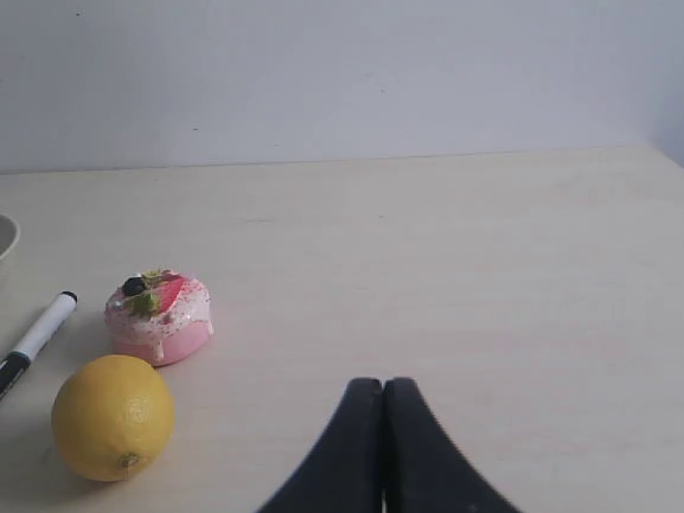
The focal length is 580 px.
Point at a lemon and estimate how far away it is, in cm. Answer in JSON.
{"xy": [112, 417], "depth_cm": 28.0}
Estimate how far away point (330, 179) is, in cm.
63.2
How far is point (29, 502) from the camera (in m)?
0.29
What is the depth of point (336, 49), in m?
0.61
